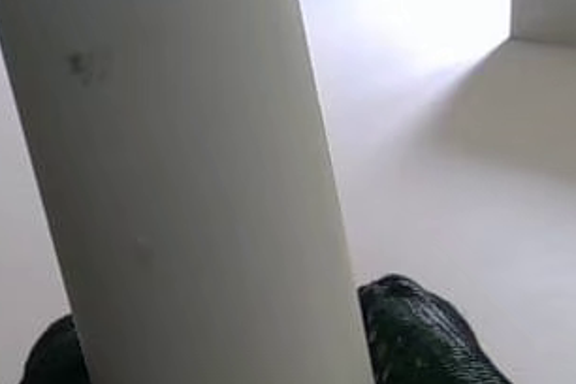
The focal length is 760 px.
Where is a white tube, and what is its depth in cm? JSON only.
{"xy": [183, 240], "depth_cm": 6.2}
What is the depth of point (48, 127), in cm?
6.4
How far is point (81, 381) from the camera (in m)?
0.074
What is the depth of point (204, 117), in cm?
6.1
